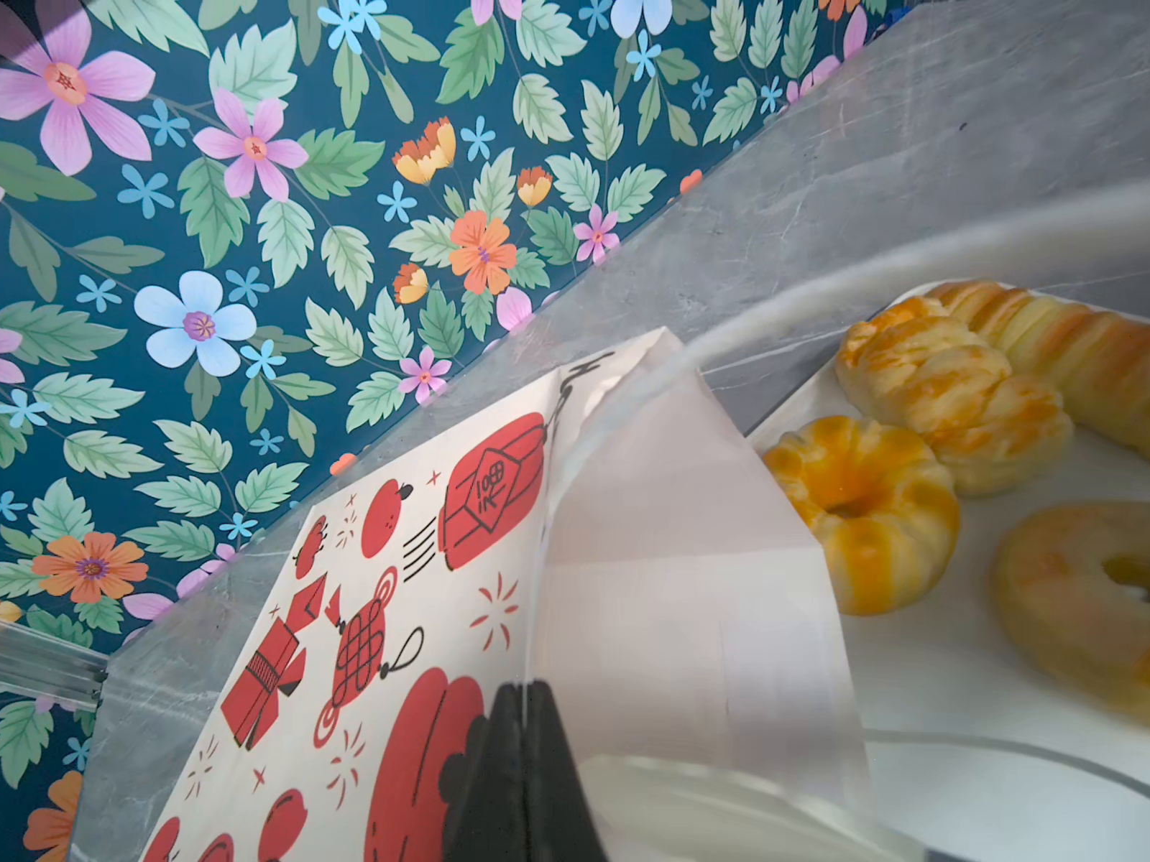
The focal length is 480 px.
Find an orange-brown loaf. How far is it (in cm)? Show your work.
Pixel: (922, 375)
Endpoints: (920, 434), (992, 347)
Size in pixels = √((992 - 920)² + (434 - 347)²) = 113 px
Physical size ≈ 5.7 cm
Distance from the camera = focal length · physical size / size in pixels = 480 · 5.7 / 113 = 24.2 cm
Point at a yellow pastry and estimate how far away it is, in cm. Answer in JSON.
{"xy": [865, 483], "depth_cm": 23.8}
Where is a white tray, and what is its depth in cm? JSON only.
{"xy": [941, 674], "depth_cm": 21.2}
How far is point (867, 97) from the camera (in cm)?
48.4
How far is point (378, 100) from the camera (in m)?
0.405
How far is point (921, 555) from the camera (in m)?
0.212
